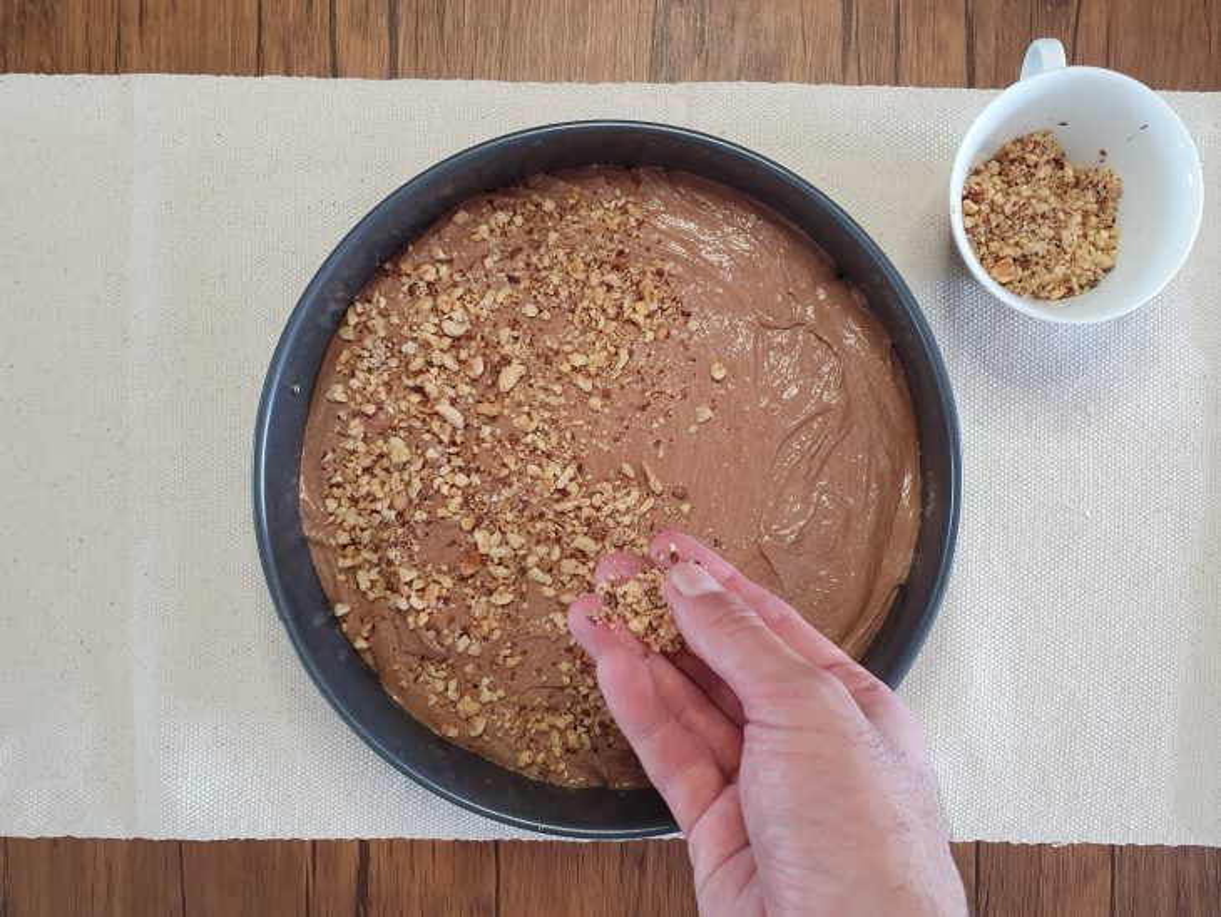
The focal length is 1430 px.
- camera to the round metal cake pan at (353, 278) distance pls
- 49.7 cm
- Checking: how far is the spot at pixel (86, 469) from my camera right now?
- 53.1 cm
- How far does the camera sit from the spot at pixel (872, 154)?
- 53.4 cm
- What depth does the camera see the spot at pixel (340, 89) at?
- 53.3 cm
- From this vantage point, how far off is the spot at pixel (1121, 363)?
- 53.8 cm
- Determine the distance from the round metal cake pan at (353, 278) to the spot at pixel (1121, 363).
- 28.6 cm
